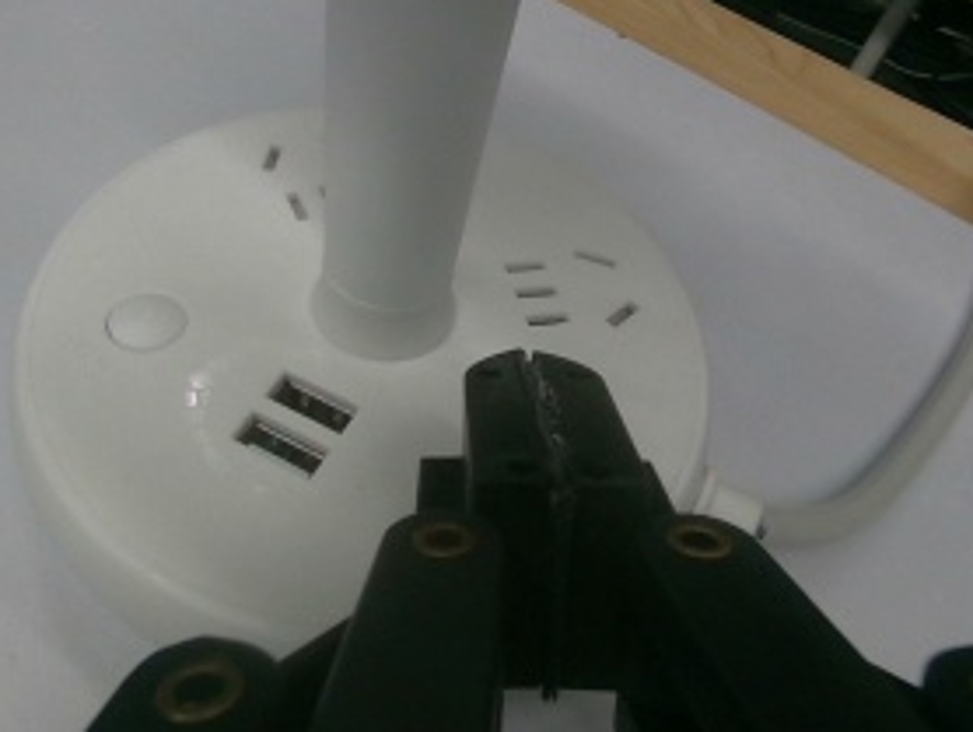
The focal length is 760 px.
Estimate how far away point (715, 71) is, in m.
0.298
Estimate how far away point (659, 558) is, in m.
0.069
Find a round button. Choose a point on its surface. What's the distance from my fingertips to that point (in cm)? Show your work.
Where the fingertips would meet: at (510, 425), depth: about 11.2 cm
Round button: at (145, 320), depth: about 12.1 cm
Forward = object depth - fingertip depth = 12.1 - 11.2 = 0.9 cm
Right of the fingertips: about -5.7 cm
Down from the fingertips: about -1.6 cm
Straight-line distance = sqrt(forward^2 + right^2 + down^2) = sqrt(0.9^2 + (-5.7)^2 + (-1.6)^2) = 6.0 cm
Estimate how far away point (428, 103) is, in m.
0.079
